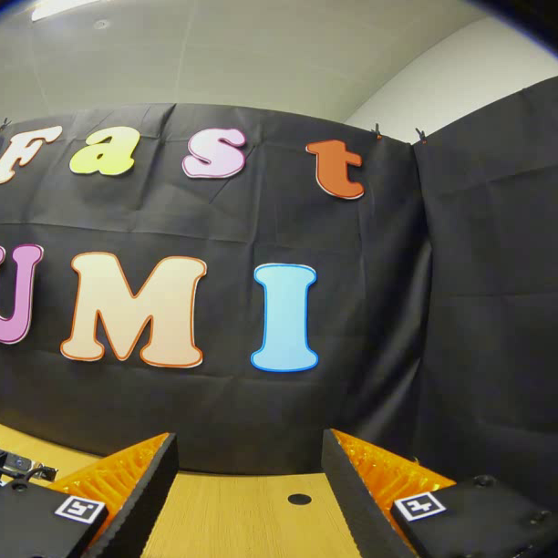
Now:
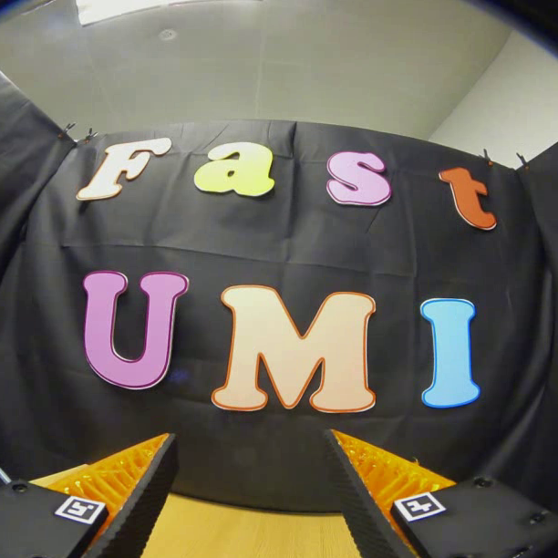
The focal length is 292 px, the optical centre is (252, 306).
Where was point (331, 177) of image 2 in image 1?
[189, 153]
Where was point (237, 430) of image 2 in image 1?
[84, 379]
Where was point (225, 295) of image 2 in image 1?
[75, 261]
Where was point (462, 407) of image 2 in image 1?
[299, 373]
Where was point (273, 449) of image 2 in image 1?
[112, 398]
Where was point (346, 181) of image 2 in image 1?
[201, 157]
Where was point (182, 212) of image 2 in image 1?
[55, 193]
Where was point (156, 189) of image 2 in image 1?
[39, 173]
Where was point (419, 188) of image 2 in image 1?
[279, 160]
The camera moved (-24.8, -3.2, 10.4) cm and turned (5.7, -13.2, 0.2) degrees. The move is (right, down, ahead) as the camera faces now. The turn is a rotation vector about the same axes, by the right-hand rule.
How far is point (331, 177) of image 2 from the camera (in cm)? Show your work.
Match in image 1: (189, 153)
Lens distortion: too large to triangulate
Estimated depth ~ 79.1 cm
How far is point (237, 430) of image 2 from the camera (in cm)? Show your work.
Match in image 1: (84, 379)
Lens distortion: too large to triangulate
Estimated depth ~ 59.8 cm
